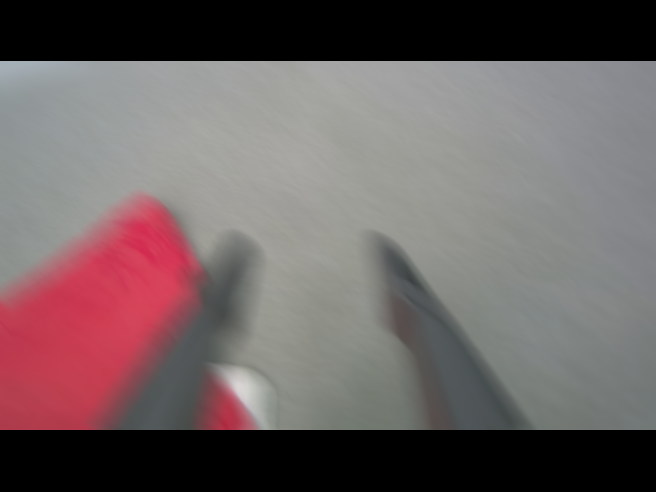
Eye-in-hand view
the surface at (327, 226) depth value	8.0 in
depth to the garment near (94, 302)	7.6 in
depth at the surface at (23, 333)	7.5 in
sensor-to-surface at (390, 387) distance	6.6 in
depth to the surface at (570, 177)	8.1 in
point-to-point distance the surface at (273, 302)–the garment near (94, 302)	4.7 in
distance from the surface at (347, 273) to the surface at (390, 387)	2.5 in
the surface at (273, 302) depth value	7.3 in
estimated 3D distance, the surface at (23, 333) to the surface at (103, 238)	3.1 in
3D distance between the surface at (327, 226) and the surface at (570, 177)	6.3 in
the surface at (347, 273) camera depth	7.4 in
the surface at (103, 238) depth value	8.3 in
